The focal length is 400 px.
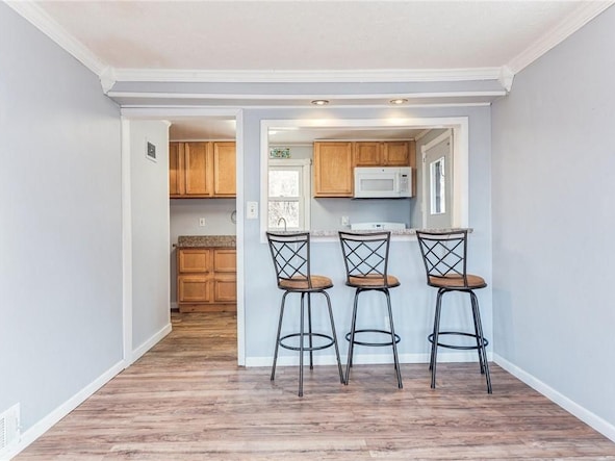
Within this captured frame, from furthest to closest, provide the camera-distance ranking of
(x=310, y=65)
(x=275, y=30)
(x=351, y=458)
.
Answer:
(x=310, y=65), (x=275, y=30), (x=351, y=458)

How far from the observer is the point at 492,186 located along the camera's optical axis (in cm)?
304

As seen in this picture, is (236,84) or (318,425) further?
(236,84)

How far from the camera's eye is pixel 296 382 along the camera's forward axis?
2.74 metres

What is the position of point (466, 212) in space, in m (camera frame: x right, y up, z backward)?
(1.22, 0.14, -3.06)

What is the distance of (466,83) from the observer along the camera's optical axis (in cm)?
288

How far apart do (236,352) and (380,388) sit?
1360 mm

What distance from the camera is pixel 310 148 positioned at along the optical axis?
18.0ft

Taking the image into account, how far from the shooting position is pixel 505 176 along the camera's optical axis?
9.43 feet

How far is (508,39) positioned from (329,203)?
10.9 feet

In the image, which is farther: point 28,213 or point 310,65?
point 310,65

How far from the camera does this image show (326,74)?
2.84 m

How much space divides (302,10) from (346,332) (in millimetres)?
2200

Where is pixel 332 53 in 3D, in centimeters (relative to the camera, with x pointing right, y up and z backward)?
(16, 112, -254)

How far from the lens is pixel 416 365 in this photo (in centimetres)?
303

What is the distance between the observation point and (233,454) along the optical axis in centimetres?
187

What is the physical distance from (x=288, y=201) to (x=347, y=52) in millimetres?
3166

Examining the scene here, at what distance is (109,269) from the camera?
283 centimetres

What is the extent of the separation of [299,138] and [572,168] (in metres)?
3.50

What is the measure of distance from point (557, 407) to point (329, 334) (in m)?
1.51

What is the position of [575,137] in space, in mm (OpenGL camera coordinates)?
(1454, 502, -2164)

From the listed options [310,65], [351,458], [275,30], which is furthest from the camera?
[310,65]

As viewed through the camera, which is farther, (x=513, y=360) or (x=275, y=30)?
(x=513, y=360)
